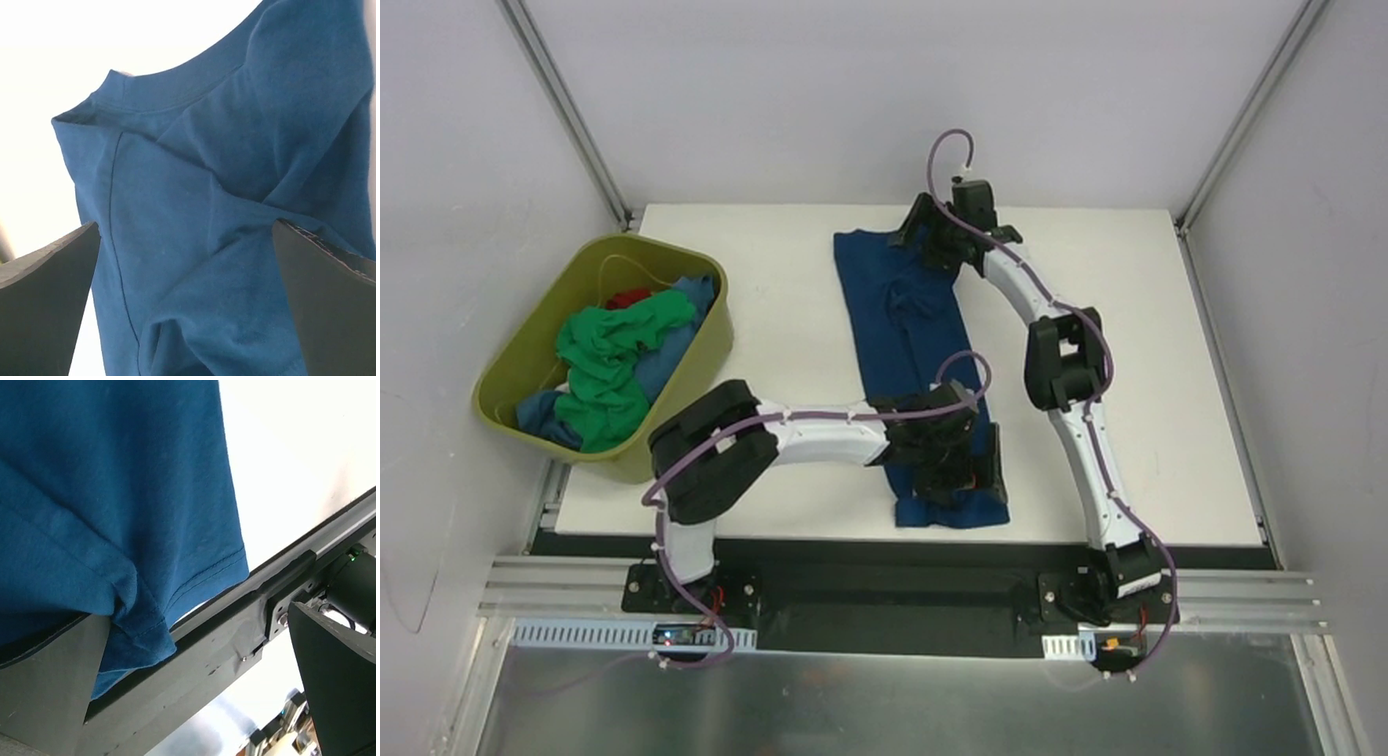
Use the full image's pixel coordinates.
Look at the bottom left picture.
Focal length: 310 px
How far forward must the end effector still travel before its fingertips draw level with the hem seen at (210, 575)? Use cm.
2.4
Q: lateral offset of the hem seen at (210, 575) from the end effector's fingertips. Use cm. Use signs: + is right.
0.9
